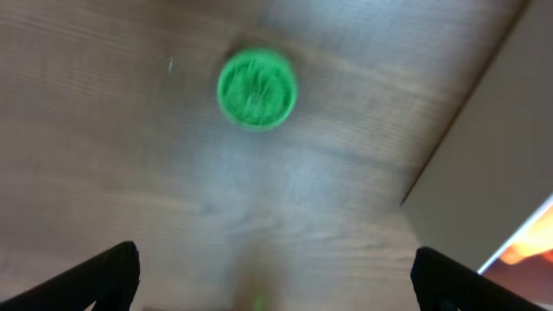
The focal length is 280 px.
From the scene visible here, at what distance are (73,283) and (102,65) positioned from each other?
0.176 metres

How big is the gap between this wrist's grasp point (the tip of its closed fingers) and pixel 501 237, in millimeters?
134

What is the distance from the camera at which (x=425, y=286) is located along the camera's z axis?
8.7cm

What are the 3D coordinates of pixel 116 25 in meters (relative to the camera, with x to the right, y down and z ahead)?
(-0.104, -0.085, 0.180)

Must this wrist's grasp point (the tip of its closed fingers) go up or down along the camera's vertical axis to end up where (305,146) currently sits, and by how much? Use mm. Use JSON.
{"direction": "up", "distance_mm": 42}

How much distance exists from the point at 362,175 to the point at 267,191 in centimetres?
8.3

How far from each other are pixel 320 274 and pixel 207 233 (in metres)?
0.131

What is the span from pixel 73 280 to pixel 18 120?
0.227 meters

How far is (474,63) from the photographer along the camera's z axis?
0.186 metres

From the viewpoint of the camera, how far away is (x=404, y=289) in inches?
12.53

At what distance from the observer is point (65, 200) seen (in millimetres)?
263

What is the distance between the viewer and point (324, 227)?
0.890 ft

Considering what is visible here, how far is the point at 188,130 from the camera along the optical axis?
8.67 inches

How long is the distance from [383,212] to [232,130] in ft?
0.511

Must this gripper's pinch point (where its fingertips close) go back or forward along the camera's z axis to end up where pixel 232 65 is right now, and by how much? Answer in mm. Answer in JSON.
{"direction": "forward", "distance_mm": 73}

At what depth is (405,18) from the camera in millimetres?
173

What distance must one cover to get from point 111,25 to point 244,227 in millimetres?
196

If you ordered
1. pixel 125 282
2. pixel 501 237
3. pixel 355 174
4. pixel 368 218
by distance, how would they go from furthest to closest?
pixel 368 218 > pixel 355 174 > pixel 501 237 > pixel 125 282

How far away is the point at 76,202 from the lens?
26.4cm

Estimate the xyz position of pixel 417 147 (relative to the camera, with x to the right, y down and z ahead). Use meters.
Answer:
(0.111, -0.007, 0.221)

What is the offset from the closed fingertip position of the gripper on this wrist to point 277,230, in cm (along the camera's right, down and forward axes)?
(0.2, 3.8, 18.0)

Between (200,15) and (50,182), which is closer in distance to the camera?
(200,15)

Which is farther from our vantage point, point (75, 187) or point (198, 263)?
point (198, 263)

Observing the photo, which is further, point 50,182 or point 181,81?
point 50,182

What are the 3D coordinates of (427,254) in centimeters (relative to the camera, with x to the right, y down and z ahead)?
(4.7, 3.1, 8.7)

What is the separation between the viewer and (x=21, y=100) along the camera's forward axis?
21.1cm

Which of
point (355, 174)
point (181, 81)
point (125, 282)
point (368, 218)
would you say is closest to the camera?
point (125, 282)
